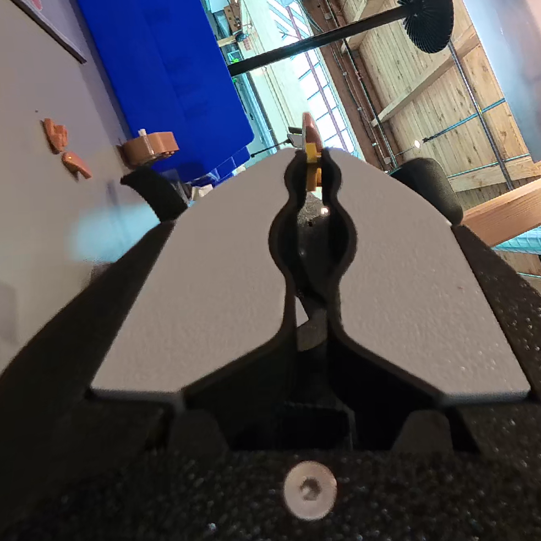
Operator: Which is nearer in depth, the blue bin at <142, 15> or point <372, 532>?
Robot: Point <372, 532>.
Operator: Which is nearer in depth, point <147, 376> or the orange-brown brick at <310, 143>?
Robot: Point <147, 376>.
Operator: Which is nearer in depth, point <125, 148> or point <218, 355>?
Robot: Point <218, 355>.
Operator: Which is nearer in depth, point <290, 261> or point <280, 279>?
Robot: Point <280, 279>.
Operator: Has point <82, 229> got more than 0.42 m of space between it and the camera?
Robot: No.
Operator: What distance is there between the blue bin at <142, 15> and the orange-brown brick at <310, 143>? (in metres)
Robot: 0.339 m.
